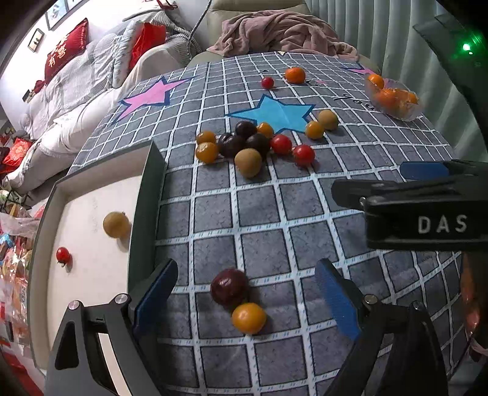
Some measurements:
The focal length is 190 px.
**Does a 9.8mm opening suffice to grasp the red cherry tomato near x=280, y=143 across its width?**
no

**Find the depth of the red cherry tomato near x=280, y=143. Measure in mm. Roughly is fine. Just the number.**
178

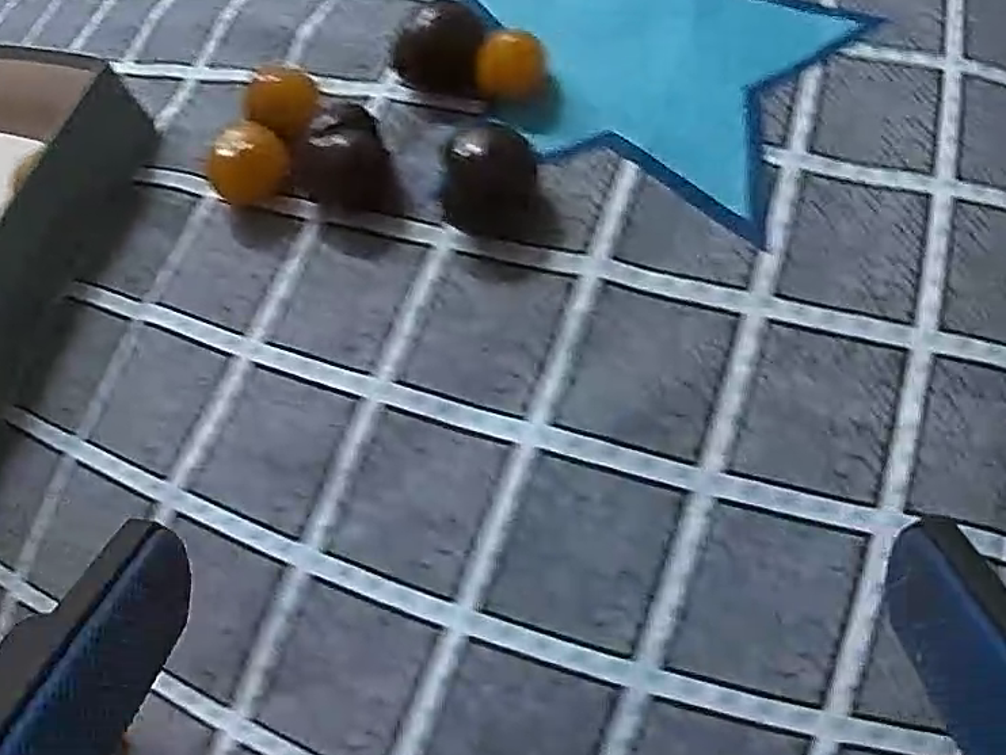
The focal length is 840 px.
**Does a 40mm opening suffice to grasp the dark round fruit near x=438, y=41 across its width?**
yes

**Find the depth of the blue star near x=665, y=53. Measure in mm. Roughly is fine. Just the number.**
224

